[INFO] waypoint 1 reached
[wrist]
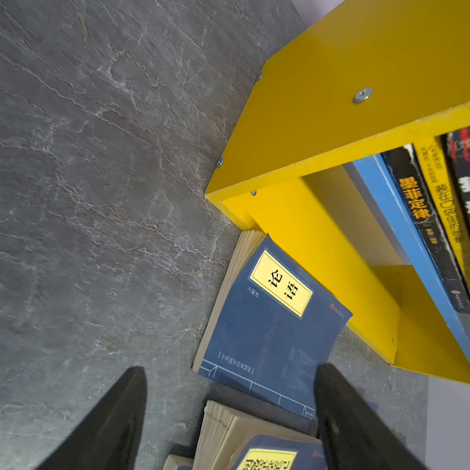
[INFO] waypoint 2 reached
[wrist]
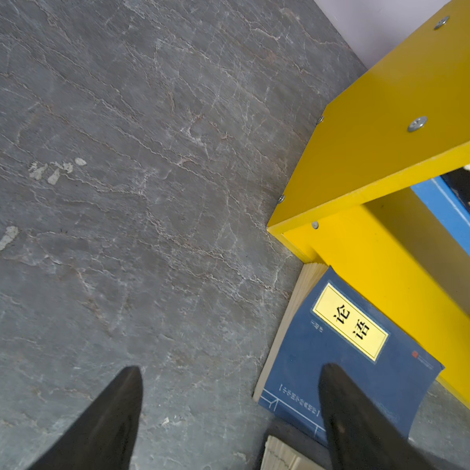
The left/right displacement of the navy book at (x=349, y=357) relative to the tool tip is twelve centimetres right.
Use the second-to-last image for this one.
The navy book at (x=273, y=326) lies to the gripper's right.
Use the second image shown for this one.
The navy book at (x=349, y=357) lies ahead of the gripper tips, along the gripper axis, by twelve centimetres.
